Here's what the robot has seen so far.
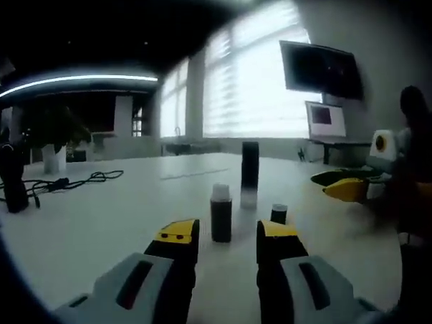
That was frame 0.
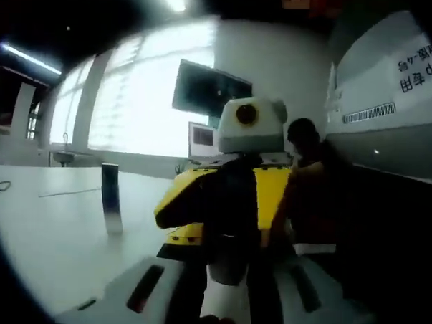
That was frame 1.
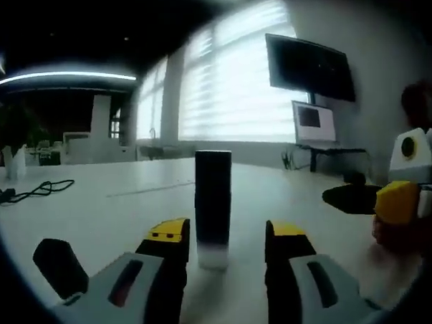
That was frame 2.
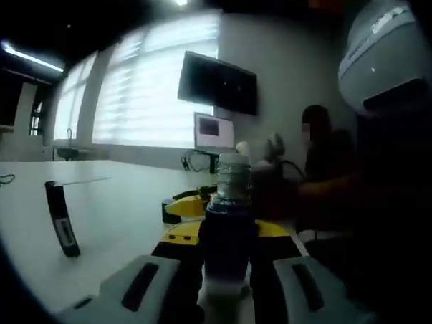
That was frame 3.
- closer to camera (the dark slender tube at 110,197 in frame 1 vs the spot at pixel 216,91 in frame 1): The dark slender tube at 110,197 in frame 1
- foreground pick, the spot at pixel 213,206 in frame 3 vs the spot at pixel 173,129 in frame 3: The spot at pixel 213,206 in frame 3
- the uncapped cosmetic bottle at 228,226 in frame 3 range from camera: 9.0 cm
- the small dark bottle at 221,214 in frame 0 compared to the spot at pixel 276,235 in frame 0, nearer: The spot at pixel 276,235 in frame 0
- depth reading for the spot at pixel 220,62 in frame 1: 131.5 cm
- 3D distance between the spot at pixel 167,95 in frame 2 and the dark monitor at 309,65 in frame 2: 239.1 cm
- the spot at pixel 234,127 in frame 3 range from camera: 122.4 cm
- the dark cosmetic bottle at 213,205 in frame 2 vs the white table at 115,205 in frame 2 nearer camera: The dark cosmetic bottle
